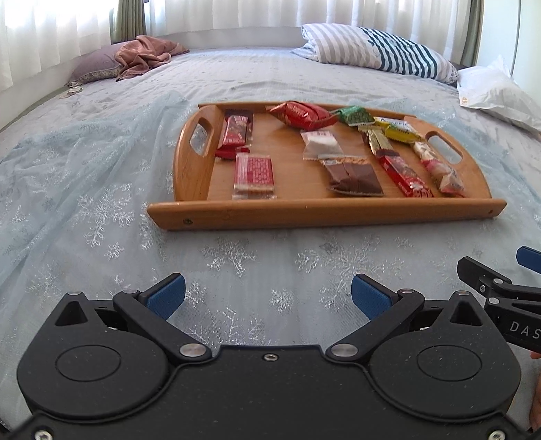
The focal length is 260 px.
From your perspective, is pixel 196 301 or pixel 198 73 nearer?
pixel 196 301

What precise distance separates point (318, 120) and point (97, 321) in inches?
12.01

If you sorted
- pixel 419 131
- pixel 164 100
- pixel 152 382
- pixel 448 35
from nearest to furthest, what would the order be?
pixel 152 382, pixel 419 131, pixel 164 100, pixel 448 35

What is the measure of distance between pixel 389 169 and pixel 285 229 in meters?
0.145

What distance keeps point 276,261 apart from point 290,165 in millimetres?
122

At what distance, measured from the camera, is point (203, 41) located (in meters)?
1.318

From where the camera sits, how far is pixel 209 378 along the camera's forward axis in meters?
0.050

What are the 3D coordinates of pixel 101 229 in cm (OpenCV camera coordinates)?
(-14.8, 0.9, 19.1)

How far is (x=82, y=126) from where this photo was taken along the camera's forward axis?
330mm

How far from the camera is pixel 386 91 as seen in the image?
0.653 meters

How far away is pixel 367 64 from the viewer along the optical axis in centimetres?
97.8

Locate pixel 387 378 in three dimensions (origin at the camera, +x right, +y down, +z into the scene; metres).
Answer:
(0.027, 0.037, 0.047)

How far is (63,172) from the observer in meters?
0.240

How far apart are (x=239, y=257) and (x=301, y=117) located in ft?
0.683

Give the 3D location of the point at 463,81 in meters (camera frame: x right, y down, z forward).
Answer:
(1.080, -0.762, 0.982)

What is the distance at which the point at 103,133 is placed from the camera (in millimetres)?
326

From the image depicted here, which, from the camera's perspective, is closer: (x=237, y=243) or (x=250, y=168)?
(x=237, y=243)

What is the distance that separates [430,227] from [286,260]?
14.6 cm

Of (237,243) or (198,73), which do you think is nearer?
(237,243)

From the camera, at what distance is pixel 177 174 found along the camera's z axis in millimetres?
208

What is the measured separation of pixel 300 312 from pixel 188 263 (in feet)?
0.281

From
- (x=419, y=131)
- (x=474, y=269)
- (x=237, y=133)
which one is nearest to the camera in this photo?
(x=474, y=269)

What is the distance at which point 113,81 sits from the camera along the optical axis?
0.749 m
